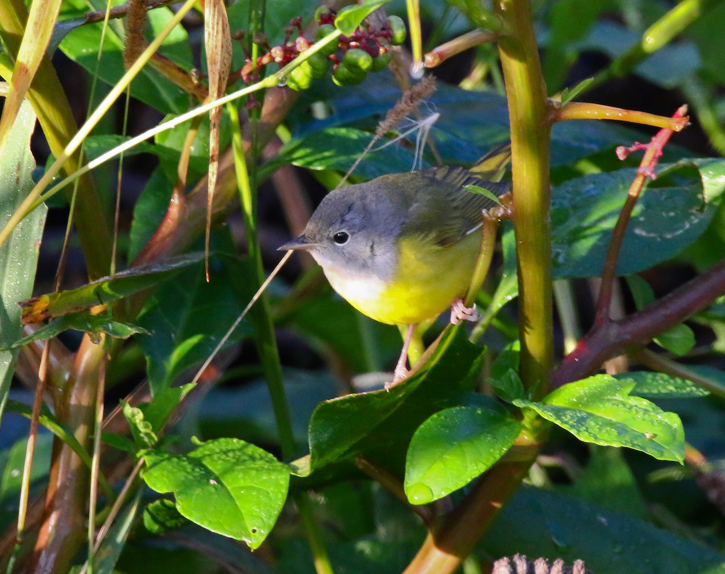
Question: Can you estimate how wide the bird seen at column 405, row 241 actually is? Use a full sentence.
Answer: The span of the bird seen at column 405, row 241 from edge to edge is 5.9 cm.

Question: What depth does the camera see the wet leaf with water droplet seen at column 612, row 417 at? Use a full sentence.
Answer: The wet leaf with water droplet seen at column 612, row 417 has a depth from the camera of 32.1 cm.

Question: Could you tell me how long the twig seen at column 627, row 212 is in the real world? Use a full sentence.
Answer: Based on the photo, the length of the twig seen at column 627, row 212 is estimated at 6.5 cm.

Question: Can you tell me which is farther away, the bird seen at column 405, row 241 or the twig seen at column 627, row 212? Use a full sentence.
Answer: Between the bird seen at column 405, row 241 and the twig seen at column 627, row 212, the greater distance from the camera belongs to the bird.

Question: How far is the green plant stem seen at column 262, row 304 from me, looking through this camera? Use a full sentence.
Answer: The z-distance from the camera to the green plant stem seen at column 262, row 304 is 38.6 cm.

